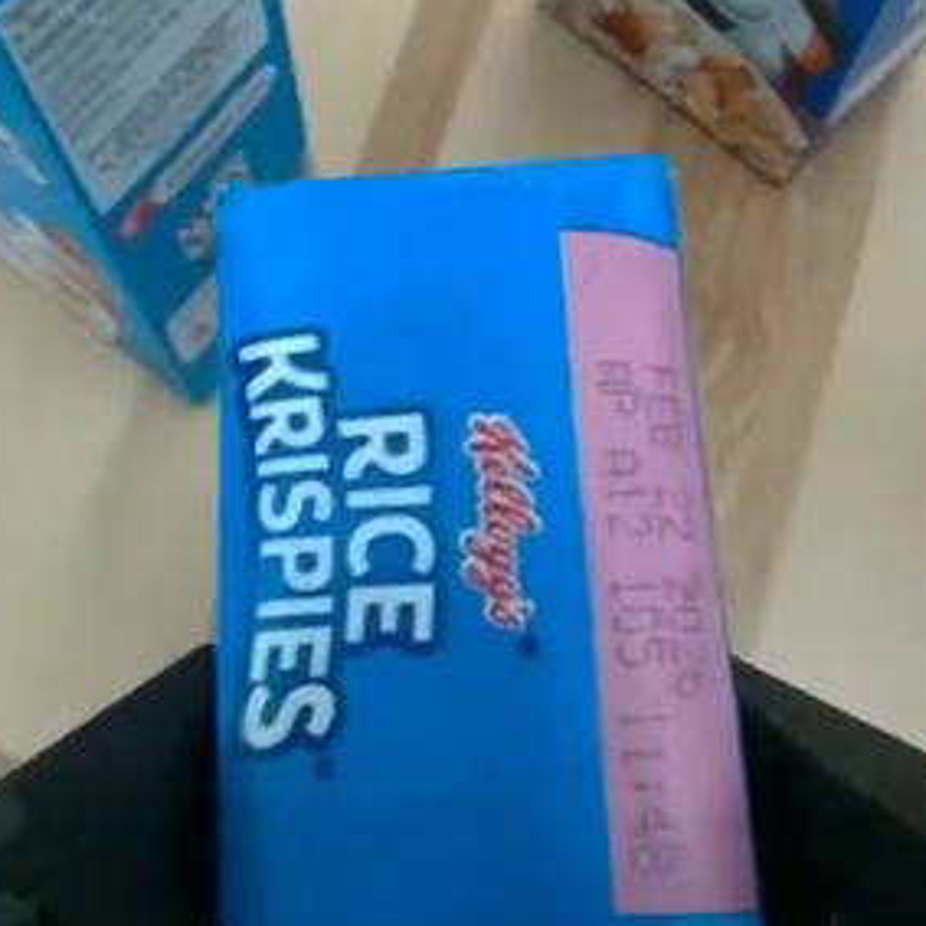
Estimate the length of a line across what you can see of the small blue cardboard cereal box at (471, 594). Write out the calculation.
True size ≈ 3.8 cm
Opposite edges: (221, 612), (714, 577)
Apparent size = √((714 - 221)² + (612 - 577)²) = 494 px
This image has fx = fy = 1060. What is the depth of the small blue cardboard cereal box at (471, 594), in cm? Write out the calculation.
Depth = focal length × true size / apparent size = 1060 × 3.8 / 494 = 8.2 cm
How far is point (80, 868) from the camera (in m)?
0.063
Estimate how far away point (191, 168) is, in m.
0.154
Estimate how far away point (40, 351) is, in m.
0.224
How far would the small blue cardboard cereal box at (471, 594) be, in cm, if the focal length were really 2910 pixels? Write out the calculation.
Depth = focal length × true size / apparent size = 2910 × 3.8 / 494 = 22.4 cm
